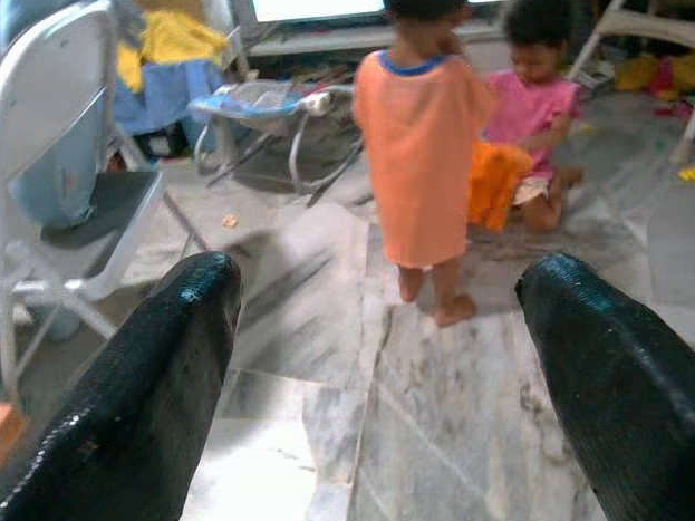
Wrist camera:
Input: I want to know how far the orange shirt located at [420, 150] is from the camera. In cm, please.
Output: Roughly 81.1 cm from the viewpoint.
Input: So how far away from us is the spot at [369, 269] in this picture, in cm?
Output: That's 125.3 cm.
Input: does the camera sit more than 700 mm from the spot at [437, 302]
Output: yes
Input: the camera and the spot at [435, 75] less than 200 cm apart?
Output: yes
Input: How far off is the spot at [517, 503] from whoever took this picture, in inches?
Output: Looks like 31.0 in.
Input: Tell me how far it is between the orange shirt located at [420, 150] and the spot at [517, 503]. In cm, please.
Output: Somewhere around 64.1 cm.
